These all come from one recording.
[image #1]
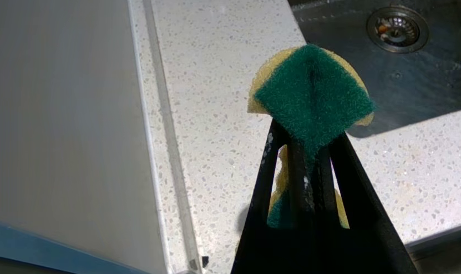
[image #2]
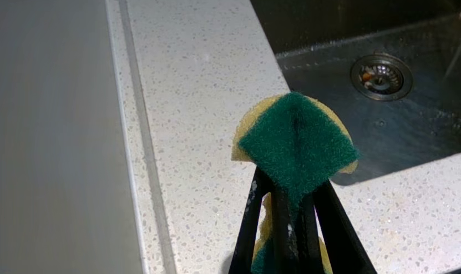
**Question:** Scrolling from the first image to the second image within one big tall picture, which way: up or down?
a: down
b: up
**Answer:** b

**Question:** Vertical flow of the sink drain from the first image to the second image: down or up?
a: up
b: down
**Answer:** b

